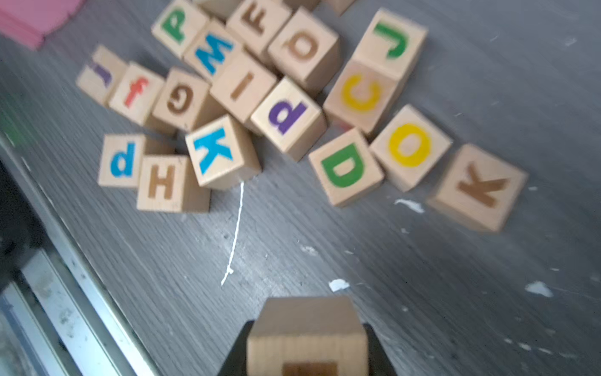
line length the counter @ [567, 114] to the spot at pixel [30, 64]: 38.7cm
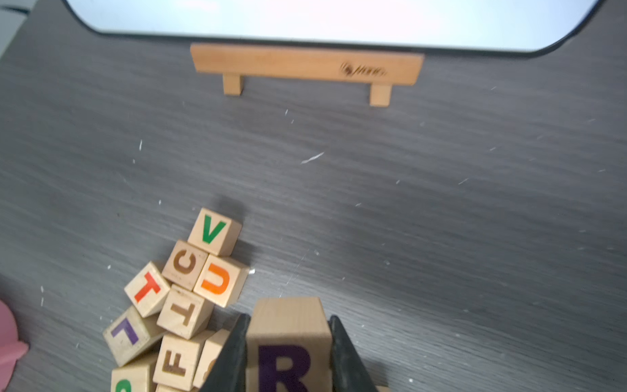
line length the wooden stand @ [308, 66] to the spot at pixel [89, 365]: 31.1cm
